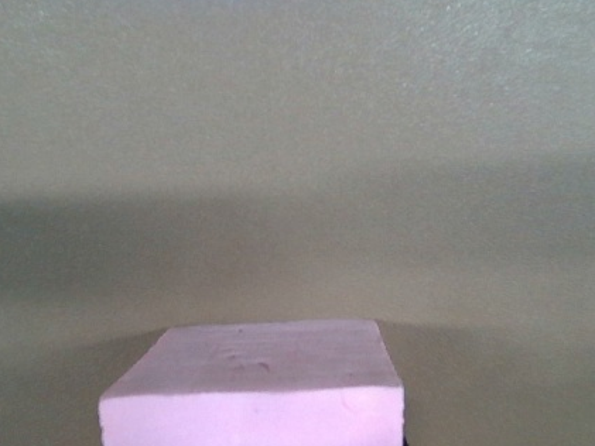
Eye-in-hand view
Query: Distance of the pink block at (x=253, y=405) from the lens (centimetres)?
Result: 10.5 centimetres
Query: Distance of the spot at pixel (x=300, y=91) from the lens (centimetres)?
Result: 15.3 centimetres
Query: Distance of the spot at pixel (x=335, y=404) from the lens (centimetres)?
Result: 10.5 centimetres
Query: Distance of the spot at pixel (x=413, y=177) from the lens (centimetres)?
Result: 15.8 centimetres
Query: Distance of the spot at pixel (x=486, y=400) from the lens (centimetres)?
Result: 17.2 centimetres
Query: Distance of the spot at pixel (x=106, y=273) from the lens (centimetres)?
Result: 16.5 centimetres
